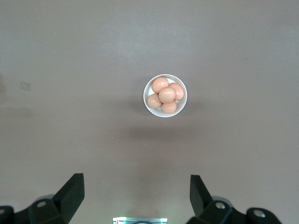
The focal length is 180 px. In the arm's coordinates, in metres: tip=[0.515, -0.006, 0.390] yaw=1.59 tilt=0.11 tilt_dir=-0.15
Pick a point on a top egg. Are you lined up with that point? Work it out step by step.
Top egg: pixel (166, 94)
Going straight down, the gripper lands at: (147, 106)
Error right in the image ≈ 0.052 m
Error up in the image ≈ 0.034 m
Image right, in the arm's axes = (cos(yaw), sin(yaw)) = (cos(1.59), sin(1.59)) = (-0.019, 1.000)
Image up, in the arm's axes = (-sin(yaw), cos(yaw)) = (-1.000, -0.019)
Move = error right · image right + error up · image up = 0.052 · (-0.019, 1.000) + 0.034 · (-1.000, -0.019) = (-0.035, 0.051) m
Goal = tip + move = (0.515, -0.006) + (-0.035, 0.051) = (0.480, 0.045) m
Length of the move = √((-0.035)² + 0.051²) = 0.062 m
Lined up (within 0.02 m)? 0.062 ≥ 0.02, so no
